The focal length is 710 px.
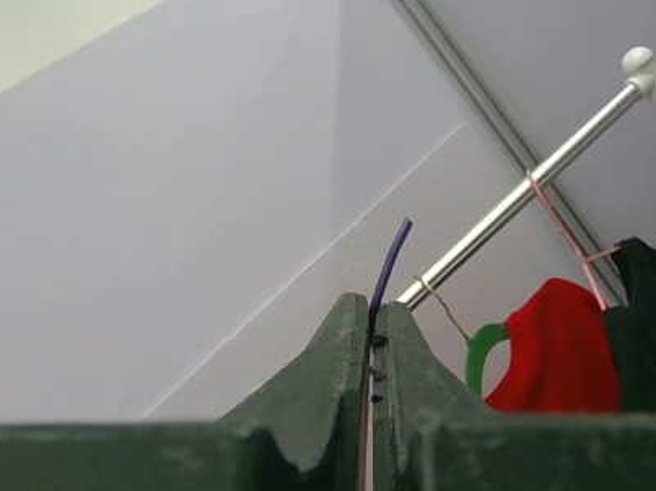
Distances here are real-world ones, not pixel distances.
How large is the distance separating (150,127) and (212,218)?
0.123m

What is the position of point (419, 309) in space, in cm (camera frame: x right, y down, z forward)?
(12.2, 8.5, 92.8)

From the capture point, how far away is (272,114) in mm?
880

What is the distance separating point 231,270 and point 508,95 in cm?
49.6

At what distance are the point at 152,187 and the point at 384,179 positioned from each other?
0.309 meters

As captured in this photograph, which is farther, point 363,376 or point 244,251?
point 244,251

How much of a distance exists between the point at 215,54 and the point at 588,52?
478 mm

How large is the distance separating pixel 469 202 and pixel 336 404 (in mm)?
936

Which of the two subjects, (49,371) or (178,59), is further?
(178,59)

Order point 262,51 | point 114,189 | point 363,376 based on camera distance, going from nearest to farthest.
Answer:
point 363,376, point 114,189, point 262,51

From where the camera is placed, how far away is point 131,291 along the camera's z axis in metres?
0.758

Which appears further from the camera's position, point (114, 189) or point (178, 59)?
point (178, 59)

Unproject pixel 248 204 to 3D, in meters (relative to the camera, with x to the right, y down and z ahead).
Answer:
(-0.092, -0.049, 0.840)

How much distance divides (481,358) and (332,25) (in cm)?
52.7

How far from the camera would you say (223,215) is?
0.822 metres

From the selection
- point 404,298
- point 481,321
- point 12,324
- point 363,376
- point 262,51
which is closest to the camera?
point 363,376

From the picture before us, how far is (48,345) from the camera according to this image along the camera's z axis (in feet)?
2.338

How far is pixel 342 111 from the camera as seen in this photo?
92.9 centimetres

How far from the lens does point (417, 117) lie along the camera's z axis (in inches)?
38.82

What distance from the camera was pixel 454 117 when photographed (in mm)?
1019

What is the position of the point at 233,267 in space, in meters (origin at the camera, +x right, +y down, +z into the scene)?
(-0.106, 0.025, 0.815)

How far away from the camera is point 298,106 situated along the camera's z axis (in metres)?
0.898

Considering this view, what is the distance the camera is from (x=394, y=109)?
38.23 inches
